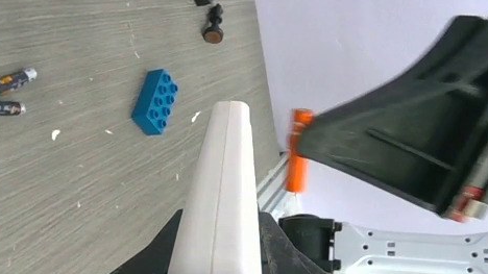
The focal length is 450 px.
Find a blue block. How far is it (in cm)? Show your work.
Location: (151, 111)
Opposite edges: (144, 132), (167, 72)
Apparent size = sqrt((167 - 144)**2 + (132 - 72)**2) = 64 px
Actual size ~ 6.9 cm
Distance from the camera = focal length * actual size / apparent size = 450 * 6.9 / 64 = 48.5 cm
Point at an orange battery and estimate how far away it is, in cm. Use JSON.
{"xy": [302, 116], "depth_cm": 22.9}
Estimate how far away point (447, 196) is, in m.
0.230
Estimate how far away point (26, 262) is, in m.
0.331
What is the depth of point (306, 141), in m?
0.224
